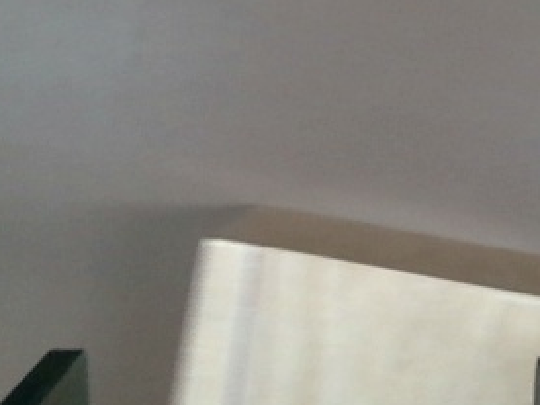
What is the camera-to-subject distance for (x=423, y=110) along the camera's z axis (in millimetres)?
627

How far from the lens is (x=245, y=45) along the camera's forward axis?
25.31 inches

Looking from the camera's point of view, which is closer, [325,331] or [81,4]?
[325,331]

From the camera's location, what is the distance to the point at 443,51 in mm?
621

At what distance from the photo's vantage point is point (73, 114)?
667 mm

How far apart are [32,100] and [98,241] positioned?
0.134m

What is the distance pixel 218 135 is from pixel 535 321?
1.068 feet

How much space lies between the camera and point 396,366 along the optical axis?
432 mm

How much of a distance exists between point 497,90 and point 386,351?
11.22 inches

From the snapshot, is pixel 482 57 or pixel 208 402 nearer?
pixel 208 402

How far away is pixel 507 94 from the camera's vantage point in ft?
2.024

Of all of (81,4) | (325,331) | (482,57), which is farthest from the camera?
(81,4)

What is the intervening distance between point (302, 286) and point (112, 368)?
301mm

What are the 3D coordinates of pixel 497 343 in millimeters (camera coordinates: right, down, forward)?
(128, 79, 424)

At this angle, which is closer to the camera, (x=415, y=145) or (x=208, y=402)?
(x=208, y=402)

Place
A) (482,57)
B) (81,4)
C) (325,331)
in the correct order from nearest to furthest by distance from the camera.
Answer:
1. (325,331)
2. (482,57)
3. (81,4)

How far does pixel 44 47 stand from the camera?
666 mm

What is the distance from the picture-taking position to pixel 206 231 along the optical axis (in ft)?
2.164

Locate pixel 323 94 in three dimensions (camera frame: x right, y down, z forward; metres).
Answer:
(0.046, -0.092, 0.637)

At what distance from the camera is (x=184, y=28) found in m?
0.648

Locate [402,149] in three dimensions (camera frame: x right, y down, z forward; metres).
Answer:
(0.112, -0.045, 0.632)

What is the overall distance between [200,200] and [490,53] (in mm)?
275

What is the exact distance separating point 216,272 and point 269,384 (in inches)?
2.72
